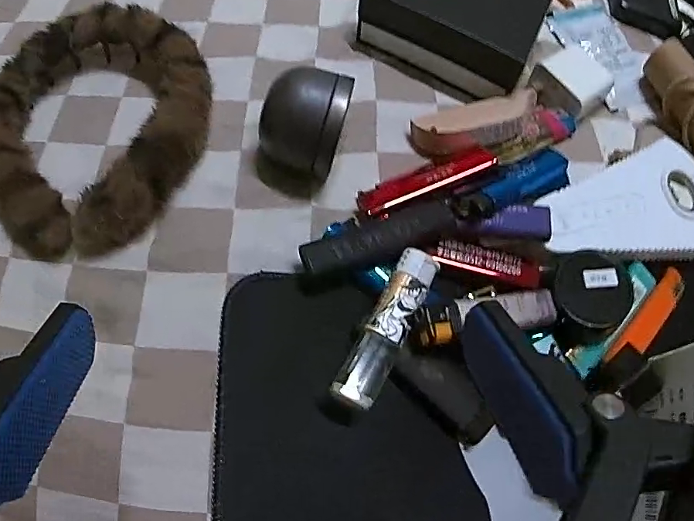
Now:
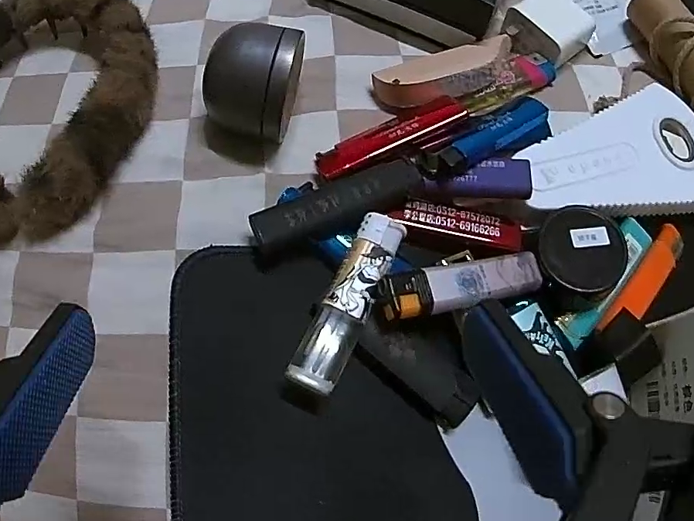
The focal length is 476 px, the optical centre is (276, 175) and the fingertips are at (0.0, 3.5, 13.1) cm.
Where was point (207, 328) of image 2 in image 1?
[253, 347]
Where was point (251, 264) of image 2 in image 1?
[297, 290]
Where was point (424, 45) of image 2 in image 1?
[457, 95]
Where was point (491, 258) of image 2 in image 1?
[512, 293]
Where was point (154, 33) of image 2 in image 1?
[210, 67]
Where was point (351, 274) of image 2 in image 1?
[391, 302]
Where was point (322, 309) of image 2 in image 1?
[364, 333]
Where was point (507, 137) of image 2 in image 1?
[530, 185]
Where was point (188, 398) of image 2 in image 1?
[231, 410]
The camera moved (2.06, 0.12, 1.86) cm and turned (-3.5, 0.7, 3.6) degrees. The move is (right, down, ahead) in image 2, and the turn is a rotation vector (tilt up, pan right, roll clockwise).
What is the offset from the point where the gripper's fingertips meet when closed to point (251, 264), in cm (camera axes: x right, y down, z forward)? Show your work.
Match in image 1: (297, 290)
Lens distortion: small
With the camera's turn undone = (297, 290) rotated by (3.5, -0.7, -3.6) degrees = (297, 258)
Parallax in x = 297 − 251 = 46 px
Pixels from centre = 297 − 276 = 21 px
Depth = (focal length × move right − pixels from centre × move ahead) / parallax = (476 × 2.06 − 21 × 1.86) / 46 = (980.56 − 39.06) / 46 = 941.5 / 46 = 20.5 cm
Right of the camera = (x − centre x) × depth / focal length = (251 − 276) × 20.5 / 476 = -1.1 cm
Down from the camera = (y − centre y) × depth / focal length = (264 − 175) × 20.5 / 476 = 3.8 cm
Offset = (right, down, depth) − fingertips = (-1.1, 3.8, 20.5) − (0.0, 3.5, 13.1) = (-1.1, 0.3, 7.4) cm
If I closed now, would that point be between the fingertips? no
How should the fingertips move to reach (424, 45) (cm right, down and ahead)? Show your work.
Match in image 1: (457, 95)
Lens distortion: too large to triangulate
Depth ≈ 26.8 cm
Right of the camera ≈ 8.9 cm
Down from the camera ≈ -7.7 cm
Offset = (right, down, depth) − fingertips = (8.9, -7.7, 26.8) − (0.0, 3.5, 13.1) = (8.9, -11.2, 13.7) cm
If I closed now, would that point be between the fingertips? no
